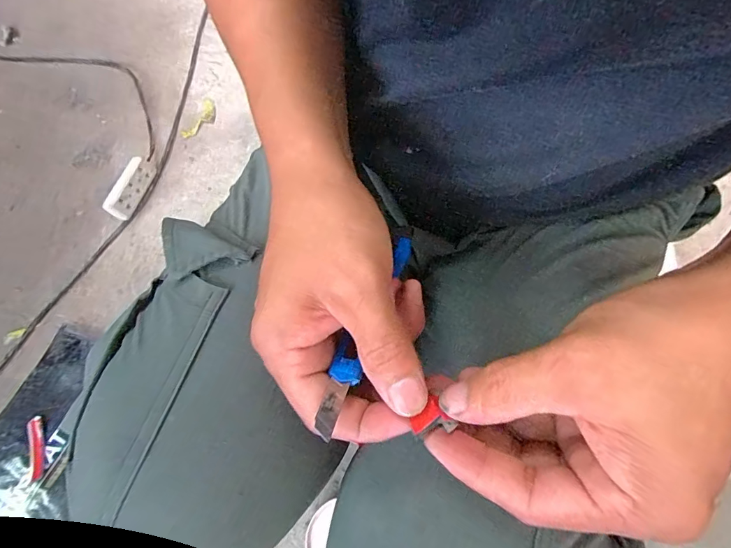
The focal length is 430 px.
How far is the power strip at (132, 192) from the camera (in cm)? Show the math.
Endpoints: (147, 160), (113, 216)
Actual size ≈ 11.6 cm
Apparent size = sqrt((147 - 113)^2 + (216 - 160)^2) = 66 px
Distance from the camera = focal length * actual size / apparent size = 430 * 11.6 / 66 = 75.6 cm
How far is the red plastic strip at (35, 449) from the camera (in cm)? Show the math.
Endpoints: (34, 417), (39, 479)
Actual size ≈ 9.0 cm
Apparent size = sqrt((39 - 34)^2 + (479 - 417)^2) = 62 px
Distance from the camera = focal length * actual size / apparent size = 430 * 9.0 / 62 = 62.4 cm
